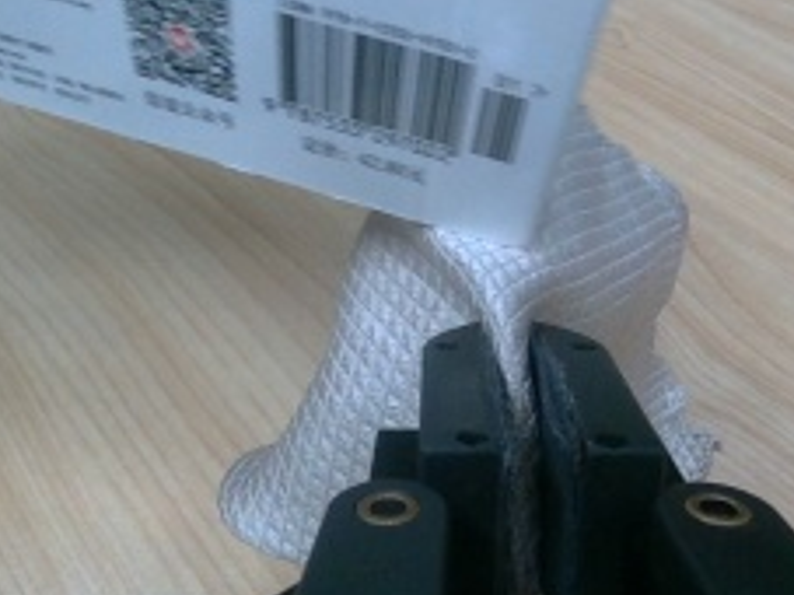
> Quick one: in the image, is the white cloth @ (435, 278) down or up from the barcode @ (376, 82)?
Down
> Is the width of the barcode smaller than 3 cm? Write 1 for yes and 0 for no.
1
